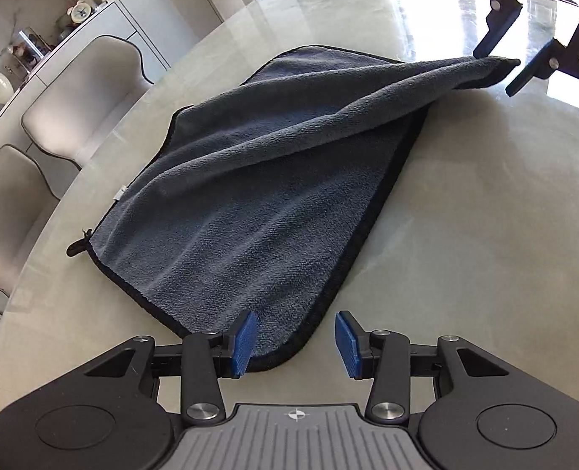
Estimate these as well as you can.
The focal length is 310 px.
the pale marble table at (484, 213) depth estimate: 150 mm
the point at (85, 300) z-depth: 245 mm
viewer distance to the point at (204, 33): 1200 mm
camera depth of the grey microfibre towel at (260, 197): 220 mm
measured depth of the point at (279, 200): 211 mm
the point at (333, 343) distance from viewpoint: 153 mm
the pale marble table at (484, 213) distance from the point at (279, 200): 129 mm
